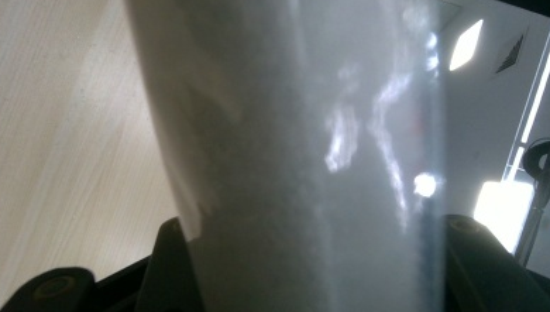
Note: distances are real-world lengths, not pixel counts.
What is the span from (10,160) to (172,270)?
0.170m

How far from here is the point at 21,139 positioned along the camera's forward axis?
17.6 cm

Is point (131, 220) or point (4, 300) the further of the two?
point (131, 220)

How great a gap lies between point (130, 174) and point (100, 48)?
0.453 feet

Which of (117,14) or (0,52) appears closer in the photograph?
(0,52)

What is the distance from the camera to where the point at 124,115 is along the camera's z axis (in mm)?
268

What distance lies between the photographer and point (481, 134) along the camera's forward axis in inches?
91.26

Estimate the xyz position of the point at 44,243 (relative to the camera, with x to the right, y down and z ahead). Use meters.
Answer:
(-0.168, 0.064, 0.223)

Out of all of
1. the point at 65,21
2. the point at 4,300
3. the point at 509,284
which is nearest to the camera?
the point at 509,284

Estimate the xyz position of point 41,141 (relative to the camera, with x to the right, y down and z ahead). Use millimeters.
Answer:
(-145, -9, 190)

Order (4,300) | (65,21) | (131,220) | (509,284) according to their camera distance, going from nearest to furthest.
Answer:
(509,284) → (65,21) → (4,300) → (131,220)

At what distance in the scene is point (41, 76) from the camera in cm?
17.4

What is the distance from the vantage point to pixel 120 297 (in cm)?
6.7

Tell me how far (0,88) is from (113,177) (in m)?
0.139

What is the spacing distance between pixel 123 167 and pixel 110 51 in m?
0.115

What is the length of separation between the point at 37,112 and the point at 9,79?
0.087ft

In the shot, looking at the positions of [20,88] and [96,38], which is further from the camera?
[96,38]

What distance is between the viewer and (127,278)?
69mm

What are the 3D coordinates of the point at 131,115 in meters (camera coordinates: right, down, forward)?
(-0.130, -0.037, 0.279)

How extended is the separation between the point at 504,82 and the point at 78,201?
280.4 cm

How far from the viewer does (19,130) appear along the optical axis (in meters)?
0.172

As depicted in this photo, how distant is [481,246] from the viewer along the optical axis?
0.065m

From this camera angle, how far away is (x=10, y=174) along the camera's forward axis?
176 mm
